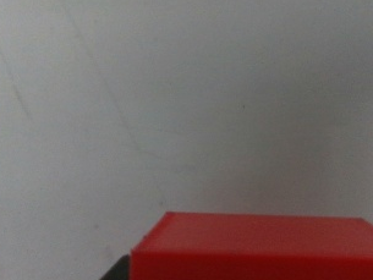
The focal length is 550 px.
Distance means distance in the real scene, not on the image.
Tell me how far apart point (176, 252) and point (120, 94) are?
8.9 centimetres

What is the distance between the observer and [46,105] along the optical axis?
7.08 inches

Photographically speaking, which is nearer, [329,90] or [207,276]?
[207,276]

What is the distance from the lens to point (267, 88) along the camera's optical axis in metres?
0.175

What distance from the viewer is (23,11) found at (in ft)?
0.595

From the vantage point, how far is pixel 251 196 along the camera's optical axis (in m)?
0.174

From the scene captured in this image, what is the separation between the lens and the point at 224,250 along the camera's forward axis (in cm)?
10.1

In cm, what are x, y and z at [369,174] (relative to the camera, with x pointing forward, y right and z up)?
(17.2, 5.8, -1.1)

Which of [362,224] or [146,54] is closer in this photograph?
[362,224]

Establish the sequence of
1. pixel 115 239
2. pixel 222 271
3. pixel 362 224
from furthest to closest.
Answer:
pixel 115 239, pixel 362 224, pixel 222 271

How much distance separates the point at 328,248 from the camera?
0.108 metres

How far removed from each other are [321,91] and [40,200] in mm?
95

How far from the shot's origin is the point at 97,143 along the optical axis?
178mm

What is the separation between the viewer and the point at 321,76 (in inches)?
6.85

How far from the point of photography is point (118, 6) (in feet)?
0.587

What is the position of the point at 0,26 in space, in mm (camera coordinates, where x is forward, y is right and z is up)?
(182, -58, 36)

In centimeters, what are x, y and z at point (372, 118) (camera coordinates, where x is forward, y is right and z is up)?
(17.2, 5.9, 0.7)

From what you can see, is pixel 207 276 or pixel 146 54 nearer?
pixel 207 276

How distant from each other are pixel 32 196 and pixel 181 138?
0.165 feet

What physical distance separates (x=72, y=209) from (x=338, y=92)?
9.2cm

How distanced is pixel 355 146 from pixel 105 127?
7.9cm

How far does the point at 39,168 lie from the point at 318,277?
110mm

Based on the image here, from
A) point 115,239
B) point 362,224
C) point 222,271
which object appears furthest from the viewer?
point 115,239
